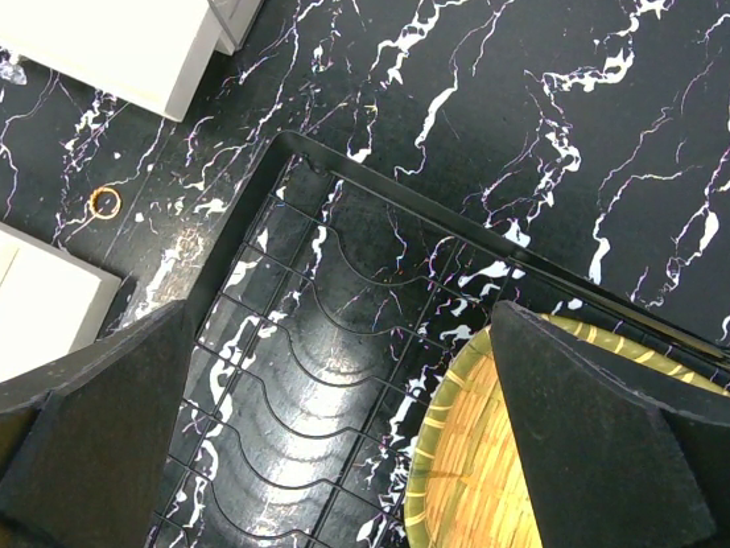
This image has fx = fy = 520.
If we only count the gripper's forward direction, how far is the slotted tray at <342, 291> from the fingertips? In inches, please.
I'd say 4.8 in.
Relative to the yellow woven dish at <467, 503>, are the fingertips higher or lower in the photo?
The fingertips are higher in the photo.
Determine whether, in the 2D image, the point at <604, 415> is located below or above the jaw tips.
In the 2D image, the point at <604, 415> is below the jaw tips.
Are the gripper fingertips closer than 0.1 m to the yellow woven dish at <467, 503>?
no
